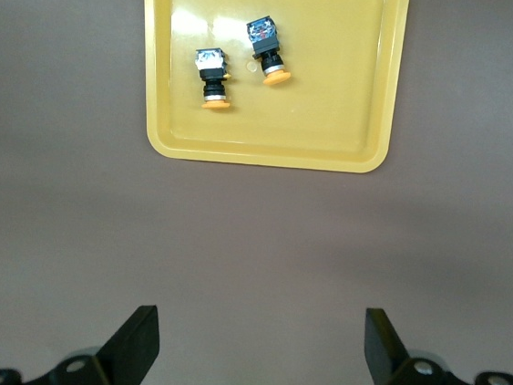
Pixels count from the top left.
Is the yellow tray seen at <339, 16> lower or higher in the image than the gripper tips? Higher
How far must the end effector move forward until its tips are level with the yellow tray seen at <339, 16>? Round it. 34 centimeters
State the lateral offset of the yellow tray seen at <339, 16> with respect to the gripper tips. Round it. Right by 8 centimeters
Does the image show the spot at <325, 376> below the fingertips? Yes
